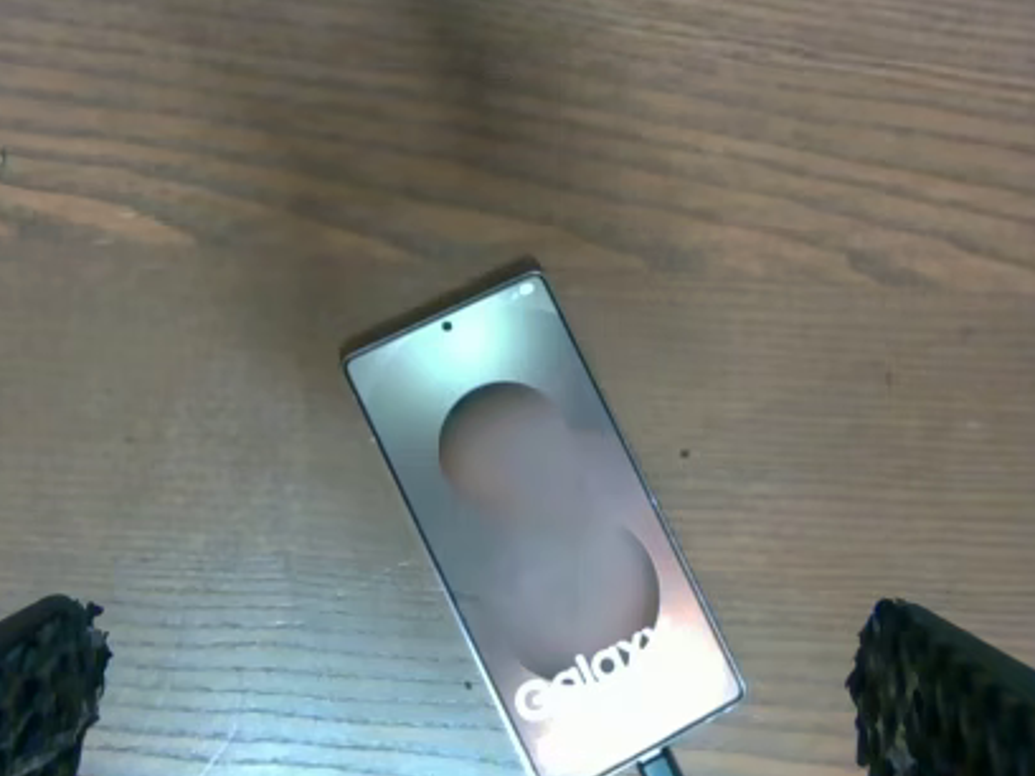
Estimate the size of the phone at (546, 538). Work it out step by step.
Physical size ≈ 16.4 cm
Edge pixels: (436, 306), (649, 755)
Apparent size = √((649 − 436)² + (755 − 306)²) = 497 px
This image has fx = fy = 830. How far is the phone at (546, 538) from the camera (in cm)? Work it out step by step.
Depth = focal length × physical size ÷ apparent size = 830 × 16.4 ÷ 497 = 27.4 cm
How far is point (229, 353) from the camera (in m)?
0.277
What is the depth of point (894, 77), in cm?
32.4
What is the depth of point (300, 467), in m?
0.275
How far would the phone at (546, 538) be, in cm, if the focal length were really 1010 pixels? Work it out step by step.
Depth = focal length × physical size ÷ apparent size = 1010 × 16.4 ÷ 497 = 33.3 cm
